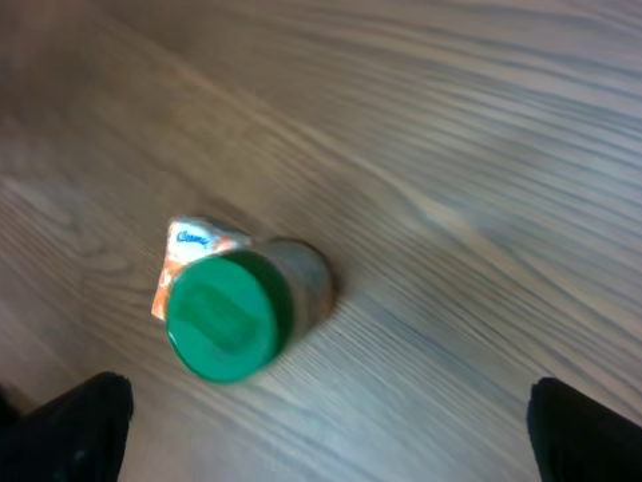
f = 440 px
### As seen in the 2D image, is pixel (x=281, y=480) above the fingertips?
no

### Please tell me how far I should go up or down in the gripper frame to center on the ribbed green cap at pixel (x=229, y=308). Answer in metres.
down: 0.046 metres

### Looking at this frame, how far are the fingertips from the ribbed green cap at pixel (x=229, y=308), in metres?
about 0.126 metres

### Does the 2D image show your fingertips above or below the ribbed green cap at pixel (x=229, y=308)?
below

